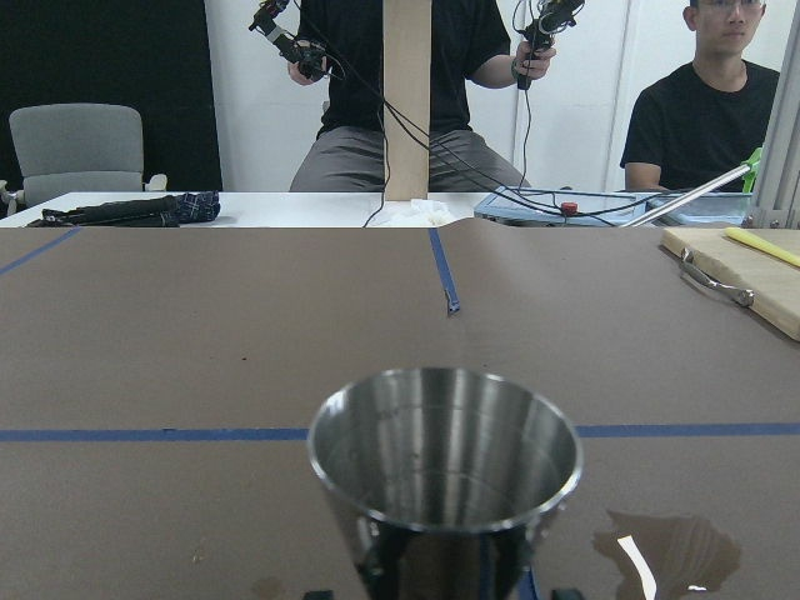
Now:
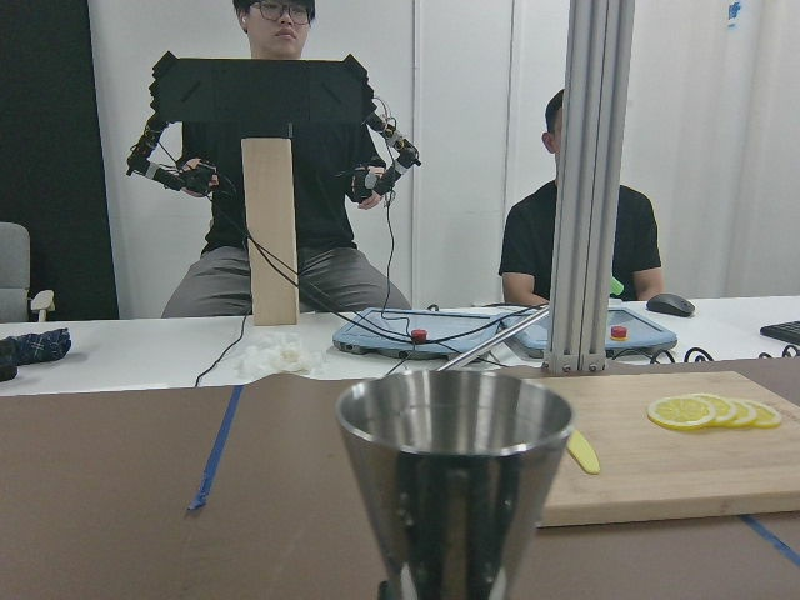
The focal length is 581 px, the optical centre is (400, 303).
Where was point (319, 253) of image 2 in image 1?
[439, 134]
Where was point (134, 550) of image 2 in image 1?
[414, 337]
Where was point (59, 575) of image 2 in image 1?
[355, 350]
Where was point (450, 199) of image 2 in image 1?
[558, 90]
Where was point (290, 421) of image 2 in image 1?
[502, 255]
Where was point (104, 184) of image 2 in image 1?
[210, 68]
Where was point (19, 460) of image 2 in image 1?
[257, 271]
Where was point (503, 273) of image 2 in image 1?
[626, 163]
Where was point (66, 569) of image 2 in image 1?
[359, 346]
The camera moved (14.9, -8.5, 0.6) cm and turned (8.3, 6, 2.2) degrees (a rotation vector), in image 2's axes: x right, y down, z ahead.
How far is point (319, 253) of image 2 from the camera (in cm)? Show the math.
Match in image 1: (439, 134)
Lens distortion: small
Without the rotation = (439, 134) rotated by (-8.3, -6, -2.2) degrees = (373, 222)
Shift in x = 373 - 319 = 54 px
Pixels from centre = 373 - 400 = -27 px
Depth = (focal length × move right - pixels from centre × move ahead) / shift = (581 × 14.9 - (-27) × 0.6) / 54 = (8656.9 - (-16.2)) / 54 = 8673.1 / 54 = 160.6 cm
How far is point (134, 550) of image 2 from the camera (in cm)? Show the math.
Match in image 1: (414, 337)
Lens distortion: small
Without the rotation = (414, 337) rotated by (-8.3, -6, -2.2) degrees = (356, 424)
Shift in x = 356 - 134 = 222 px
Pixels from centre = 356 - 400 = -44 px
Depth = (focal length × move right - pixels from centre × move ahead) / shift = (581 × 14.9 - (-44) × 0.6) / 222 = (8656.9 - (-26.4)) / 222 = 8683.3 / 222 = 39.1 cm
